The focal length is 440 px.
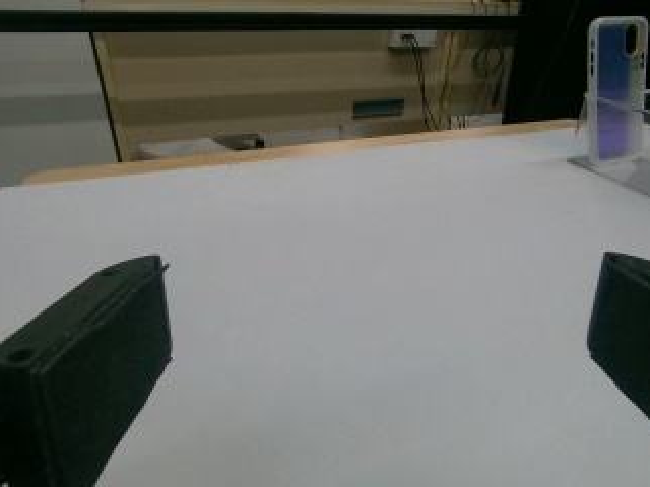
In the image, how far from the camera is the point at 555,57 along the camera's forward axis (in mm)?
1361

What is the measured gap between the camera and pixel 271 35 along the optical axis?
54.78 inches

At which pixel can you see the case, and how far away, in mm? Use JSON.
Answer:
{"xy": [618, 92], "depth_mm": 460}

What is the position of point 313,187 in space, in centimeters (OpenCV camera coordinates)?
(-1.0, -5.2, 40.9)

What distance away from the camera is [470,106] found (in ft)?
5.886

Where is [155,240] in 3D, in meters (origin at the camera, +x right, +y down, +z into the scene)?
(-0.122, -0.002, 0.319)

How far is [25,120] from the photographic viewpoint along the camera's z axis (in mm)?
1241

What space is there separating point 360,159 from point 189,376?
323 mm

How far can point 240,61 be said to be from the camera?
4.593 ft

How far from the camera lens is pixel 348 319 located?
0.249 metres

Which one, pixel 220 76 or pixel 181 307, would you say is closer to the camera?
pixel 181 307

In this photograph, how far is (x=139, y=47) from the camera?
1.283 m

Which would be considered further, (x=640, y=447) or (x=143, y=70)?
(x=143, y=70)

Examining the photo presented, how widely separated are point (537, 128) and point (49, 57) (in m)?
1.240

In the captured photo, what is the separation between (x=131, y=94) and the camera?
1337mm

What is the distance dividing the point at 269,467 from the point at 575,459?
4.88 inches

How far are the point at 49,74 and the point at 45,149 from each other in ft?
0.708

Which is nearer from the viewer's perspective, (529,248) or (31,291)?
(31,291)
